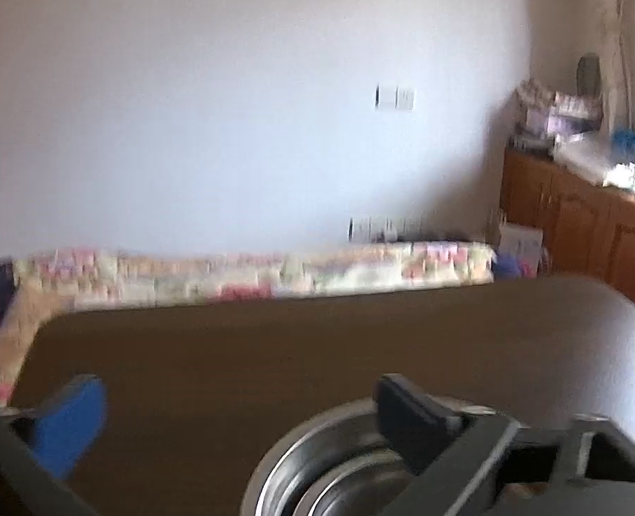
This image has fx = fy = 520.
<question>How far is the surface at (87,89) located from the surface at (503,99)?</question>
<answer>About 1.78 m.</answer>
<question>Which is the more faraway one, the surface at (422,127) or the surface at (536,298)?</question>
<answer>The surface at (422,127).</answer>
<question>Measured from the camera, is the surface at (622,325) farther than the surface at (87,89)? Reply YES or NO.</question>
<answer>NO.</answer>
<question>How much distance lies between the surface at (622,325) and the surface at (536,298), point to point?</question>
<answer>About 0.11 m.</answer>
